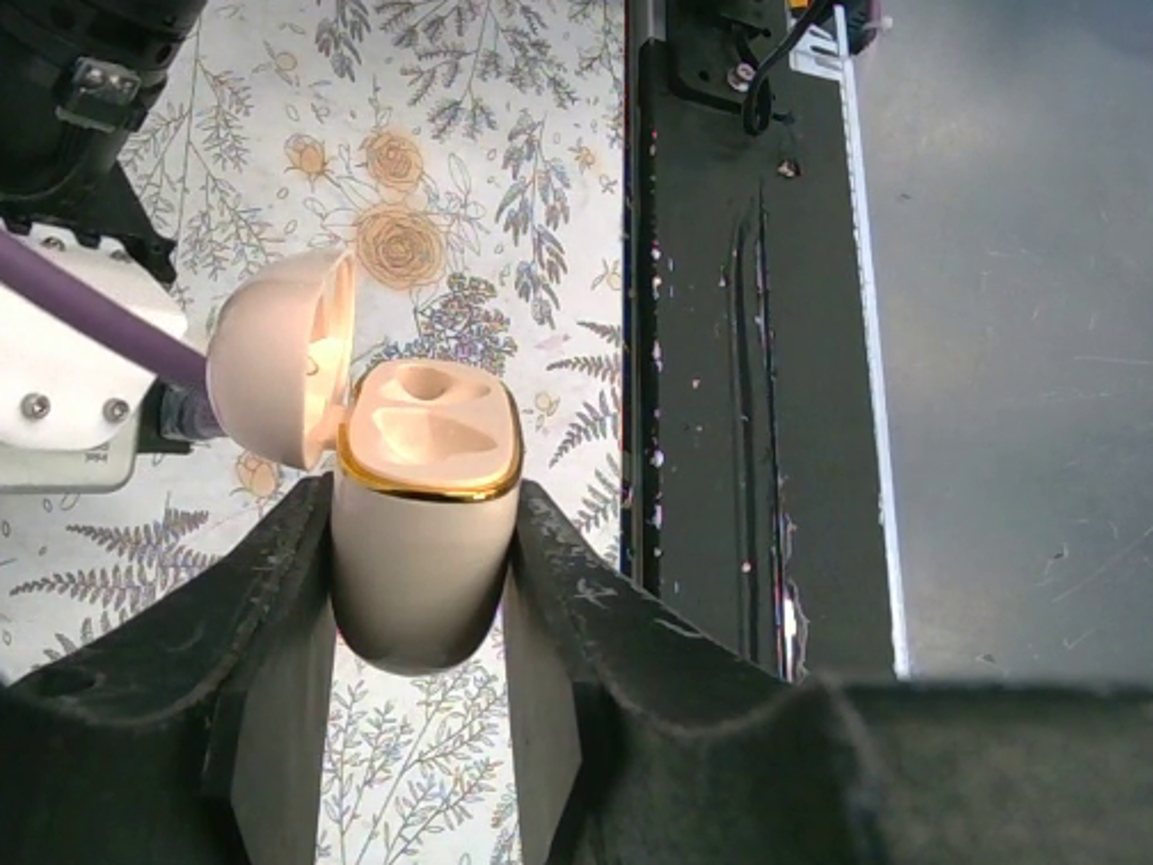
the charging case depth estimate (m): 0.11
dist the charging case seen at (417,426) to the case lid seen at (282,335) (m): 0.02
